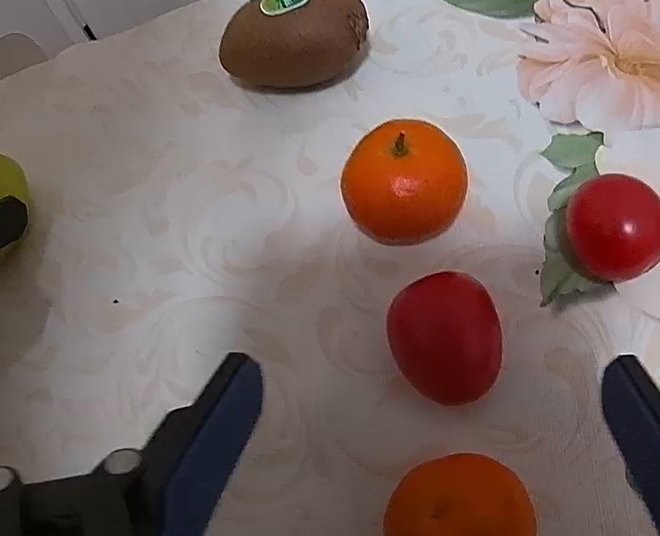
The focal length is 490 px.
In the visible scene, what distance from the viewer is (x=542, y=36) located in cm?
17.8

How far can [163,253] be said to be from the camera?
0.178 m

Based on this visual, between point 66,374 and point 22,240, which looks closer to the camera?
point 66,374

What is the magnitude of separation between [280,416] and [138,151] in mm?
136

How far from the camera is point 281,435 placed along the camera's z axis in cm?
13.9

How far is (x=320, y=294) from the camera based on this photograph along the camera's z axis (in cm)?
15.5

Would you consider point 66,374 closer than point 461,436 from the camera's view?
No

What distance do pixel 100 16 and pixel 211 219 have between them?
1.329 meters

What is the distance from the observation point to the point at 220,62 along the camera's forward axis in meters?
0.217

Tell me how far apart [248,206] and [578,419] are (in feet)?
0.432

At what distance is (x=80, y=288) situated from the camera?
0.599 feet

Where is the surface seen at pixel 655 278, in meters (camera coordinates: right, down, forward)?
(0.100, 0.005, 0.126)

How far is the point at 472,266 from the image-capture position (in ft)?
0.478

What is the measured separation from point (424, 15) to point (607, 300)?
0.494ft

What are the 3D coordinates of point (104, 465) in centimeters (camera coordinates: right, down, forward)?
(-4.1, 3.4, 7.4)

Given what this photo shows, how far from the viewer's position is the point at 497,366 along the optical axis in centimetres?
11.8

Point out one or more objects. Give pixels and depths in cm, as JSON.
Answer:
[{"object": "orange", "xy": [459, 522], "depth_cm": 9.2}]

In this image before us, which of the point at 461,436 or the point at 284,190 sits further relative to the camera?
the point at 284,190
